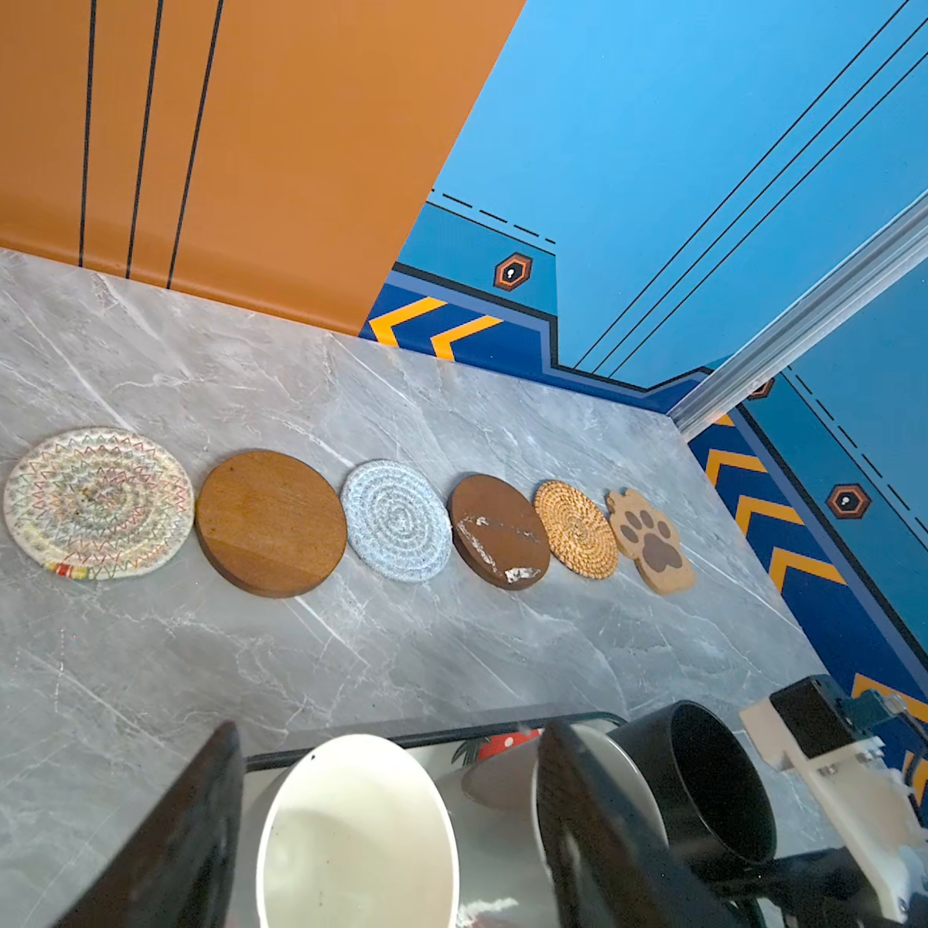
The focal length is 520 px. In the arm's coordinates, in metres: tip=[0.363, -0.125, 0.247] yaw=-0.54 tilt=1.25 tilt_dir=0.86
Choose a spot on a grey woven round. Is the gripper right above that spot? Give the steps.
Grey woven round: at (399, 527)
Going straight down, the gripper lands at: (162, 891)
Error right in the image ~ 0.122 m
Error up in the image ~ 0.225 m
Image right, in the arm's axes = (cos(yaw), sin(yaw)) = (cos(-0.54), sin(-0.54)) = (0.858, -0.514)
Image up, in the arm's axes = (-sin(yaw), cos(yaw)) = (0.514, 0.858)
Move = error right * image right + error up * image up = 0.122 * (0.858, -0.514) + 0.225 * (0.514, 0.858) = (0.220, 0.130) m
Goal = tip + move = (0.363, -0.125) + (0.220, 0.130) = (0.583, 0.005) m
Distance to move = sqrt(0.220**2 + 0.130**2) = 0.256 m
Lined up (within 0.02 m)? 0.256 >= 0.02, so no
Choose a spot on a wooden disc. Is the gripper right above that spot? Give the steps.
Wooden disc: at (270, 516)
Going straight down, the gripper lands at: (162, 891)
Error right in the image ~ 0.016 m
Error up in the image ~ 0.197 m
Image right, in the arm's axes = (cos(yaw), sin(yaw)) = (cos(-0.54), sin(-0.54)) = (0.858, -0.514)
Image up, in the arm's axes = (-sin(yaw), cos(yaw)) = (0.514, 0.858)
Move = error right * image right + error up * image up = 0.016 * (0.858, -0.514) + 0.197 * (0.514, 0.858) = (0.115, 0.161) m
Goal = tip + move = (0.363, -0.125) + (0.115, 0.161) = (0.478, 0.036) m
Distance to move = sqrt(0.115**2 + 0.161**2) = 0.198 m
Lined up (within 0.02 m)? 0.198 >= 0.02, so no
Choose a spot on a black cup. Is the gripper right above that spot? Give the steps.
Black cup: at (714, 842)
Going straight down, the gripper lands at: (162, 891)
Error right in the image ~ 0.257 m
Error up in the image ~ 0.018 m
Image right, in the arm's axes = (cos(yaw), sin(yaw)) = (cos(-0.54), sin(-0.54)) = (0.858, -0.514)
Image up, in the arm's axes = (-sin(yaw), cos(yaw)) = (0.514, 0.858)
Move = error right * image right + error up * image up = 0.257 * (0.858, -0.514) + 0.018 * (0.514, 0.858) = (0.230, -0.117) m
Goal = tip + move = (0.363, -0.125) + (0.230, -0.117) = (0.593, -0.242) m
Distance to move = sqrt(0.230**2 + (-0.117)**2) = 0.258 m
Lined up (within 0.02 m)? 0.258 >= 0.02, so no
